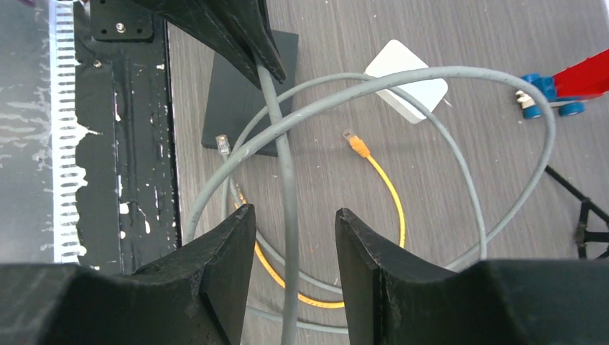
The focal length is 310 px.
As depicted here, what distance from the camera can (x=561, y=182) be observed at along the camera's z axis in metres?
0.433

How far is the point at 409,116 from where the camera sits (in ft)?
1.386

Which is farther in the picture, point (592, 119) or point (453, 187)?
point (592, 119)

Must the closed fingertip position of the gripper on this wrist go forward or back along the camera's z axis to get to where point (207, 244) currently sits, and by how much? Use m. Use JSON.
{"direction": "back", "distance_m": 0.054}

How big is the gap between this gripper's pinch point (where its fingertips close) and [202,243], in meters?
0.061

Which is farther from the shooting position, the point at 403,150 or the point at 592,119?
the point at 592,119

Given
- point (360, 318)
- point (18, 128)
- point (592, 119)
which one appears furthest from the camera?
point (592, 119)

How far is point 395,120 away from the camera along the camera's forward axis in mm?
427

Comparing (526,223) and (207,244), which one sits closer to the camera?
(207,244)

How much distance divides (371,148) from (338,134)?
0.048m

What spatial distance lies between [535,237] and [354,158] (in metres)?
0.284

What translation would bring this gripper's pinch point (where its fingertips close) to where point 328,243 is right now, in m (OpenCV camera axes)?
(0.038, 0.065, 0.237)

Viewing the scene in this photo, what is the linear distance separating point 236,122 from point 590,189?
526 mm

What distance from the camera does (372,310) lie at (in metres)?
0.069

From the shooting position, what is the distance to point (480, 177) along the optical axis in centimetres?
43.4

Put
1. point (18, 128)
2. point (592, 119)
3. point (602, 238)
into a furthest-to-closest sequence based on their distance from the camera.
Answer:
point (592, 119) > point (602, 238) > point (18, 128)

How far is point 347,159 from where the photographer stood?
0.408 m

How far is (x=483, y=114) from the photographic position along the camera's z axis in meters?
0.451

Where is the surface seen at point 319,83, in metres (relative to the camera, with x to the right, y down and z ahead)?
(0.025, -0.122, 0.408)

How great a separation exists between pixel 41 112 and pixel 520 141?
0.631 m

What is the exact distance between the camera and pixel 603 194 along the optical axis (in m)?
0.463

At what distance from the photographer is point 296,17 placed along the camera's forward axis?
42.6cm

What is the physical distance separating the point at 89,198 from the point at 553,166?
2.053 ft

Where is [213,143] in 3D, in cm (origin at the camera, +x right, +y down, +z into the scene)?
(-10.1, -3.8, 36.0)

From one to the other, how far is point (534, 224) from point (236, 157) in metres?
0.467

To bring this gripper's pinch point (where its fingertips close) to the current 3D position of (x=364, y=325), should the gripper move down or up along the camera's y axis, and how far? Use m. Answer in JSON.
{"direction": "down", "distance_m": 0.018}

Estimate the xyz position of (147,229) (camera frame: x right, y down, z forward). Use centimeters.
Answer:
(-17.6, 6.1, 35.5)
